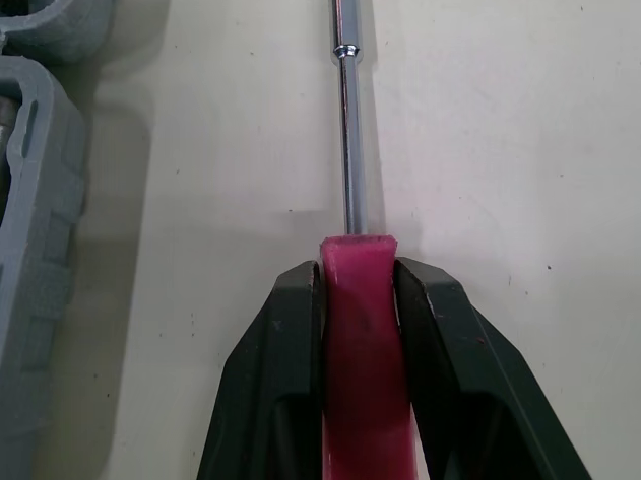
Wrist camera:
what is distance of point 305,318 to the camera
I need it in inches. A rough figure will do. Digits only.
3
The screwdriver @ 348,180 is how far from the camera, in inches? A rough figure will do. Digits only.
4
Check: point 559,142 nearer than 2.5 inches to camera? Write 1 for yes and 0 for no.
0
Let me know the depth of point 67,157. I need it in inches. A rough figure will do. Digits only.
4
What is the depth value of point 47,136, in inches? A rough figure will do. Digits only.
4
Along the viewing direction, how far away is point 579,207, in inches? A rough figure will do. Digits only.
4
how far point 565,353 from the screwdriver @ 348,180
I need it in inches. A rough figure will do. Digits only.
3
Tell me how far into the scene point 392,327 sits, measured from the camera. I need it in inches. A rough figure will do. Digits only.
3
